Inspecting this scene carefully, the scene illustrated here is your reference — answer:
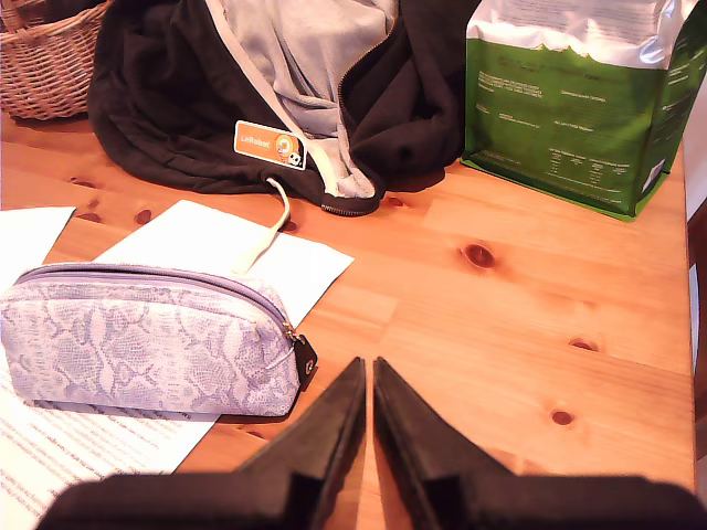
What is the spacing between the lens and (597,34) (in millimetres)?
381

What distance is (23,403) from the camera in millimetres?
346

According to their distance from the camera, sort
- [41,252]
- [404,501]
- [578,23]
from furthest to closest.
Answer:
[41,252] → [578,23] → [404,501]

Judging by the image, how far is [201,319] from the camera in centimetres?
28.4

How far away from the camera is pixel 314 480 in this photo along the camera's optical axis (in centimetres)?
6.9

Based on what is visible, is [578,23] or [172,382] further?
[578,23]

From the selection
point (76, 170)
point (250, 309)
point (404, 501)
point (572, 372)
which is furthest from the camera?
point (76, 170)

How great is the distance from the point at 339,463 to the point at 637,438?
0.279 meters

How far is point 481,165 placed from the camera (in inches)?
20.19

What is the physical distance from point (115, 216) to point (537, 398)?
1.387ft

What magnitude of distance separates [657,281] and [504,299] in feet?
0.390

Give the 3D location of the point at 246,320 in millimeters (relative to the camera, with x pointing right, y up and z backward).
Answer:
(-64, -30, -282)

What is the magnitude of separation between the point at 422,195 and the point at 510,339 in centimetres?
18.8

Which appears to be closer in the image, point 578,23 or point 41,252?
point 578,23

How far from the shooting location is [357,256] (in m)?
0.434

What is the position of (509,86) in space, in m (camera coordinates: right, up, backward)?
(0.130, 0.159, -0.440)

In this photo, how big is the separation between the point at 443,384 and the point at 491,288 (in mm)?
99

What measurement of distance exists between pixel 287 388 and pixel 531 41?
33.3 cm

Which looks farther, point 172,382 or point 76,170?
point 76,170

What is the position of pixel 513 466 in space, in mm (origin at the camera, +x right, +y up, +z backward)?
(88, -115, -291)

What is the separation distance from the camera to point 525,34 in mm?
412

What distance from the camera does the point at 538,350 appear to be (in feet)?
1.143

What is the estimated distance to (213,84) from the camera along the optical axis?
1.847ft
